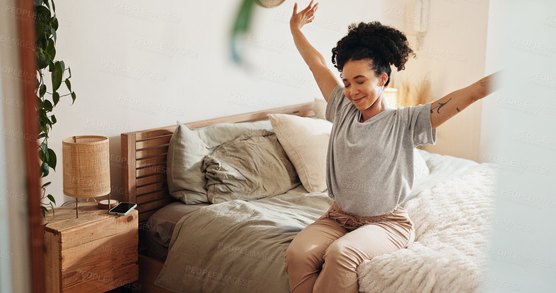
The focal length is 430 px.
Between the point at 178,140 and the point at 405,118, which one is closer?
the point at 405,118

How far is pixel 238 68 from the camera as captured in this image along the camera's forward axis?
266cm

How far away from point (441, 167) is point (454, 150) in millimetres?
1362

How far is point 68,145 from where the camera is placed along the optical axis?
1.67 m

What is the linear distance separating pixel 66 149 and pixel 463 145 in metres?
3.30

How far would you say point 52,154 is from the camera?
1.62 metres

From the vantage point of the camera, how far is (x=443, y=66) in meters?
3.92

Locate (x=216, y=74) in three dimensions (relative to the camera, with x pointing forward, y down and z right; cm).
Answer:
(254, -42, -36)

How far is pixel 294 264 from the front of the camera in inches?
55.1

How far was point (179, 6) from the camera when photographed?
230 centimetres

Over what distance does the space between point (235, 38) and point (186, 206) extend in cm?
111

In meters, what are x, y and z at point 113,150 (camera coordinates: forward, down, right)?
(2.11, 0.02, -0.81)

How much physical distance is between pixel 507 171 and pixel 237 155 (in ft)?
5.65

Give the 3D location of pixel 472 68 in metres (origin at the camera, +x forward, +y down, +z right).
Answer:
(3.72, -0.68, 1.69)

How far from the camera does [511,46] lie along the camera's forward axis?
0.63m

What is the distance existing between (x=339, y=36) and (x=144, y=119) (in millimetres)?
1846

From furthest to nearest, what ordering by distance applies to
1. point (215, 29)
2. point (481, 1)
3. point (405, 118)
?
point (481, 1), point (215, 29), point (405, 118)

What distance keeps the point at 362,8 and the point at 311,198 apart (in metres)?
2.07

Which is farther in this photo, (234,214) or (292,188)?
(292,188)

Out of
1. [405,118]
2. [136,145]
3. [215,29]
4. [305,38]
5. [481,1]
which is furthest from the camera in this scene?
[481,1]

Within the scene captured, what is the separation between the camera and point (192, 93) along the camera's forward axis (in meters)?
2.43

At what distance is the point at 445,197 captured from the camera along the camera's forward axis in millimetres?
2029

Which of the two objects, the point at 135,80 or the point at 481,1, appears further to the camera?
the point at 481,1
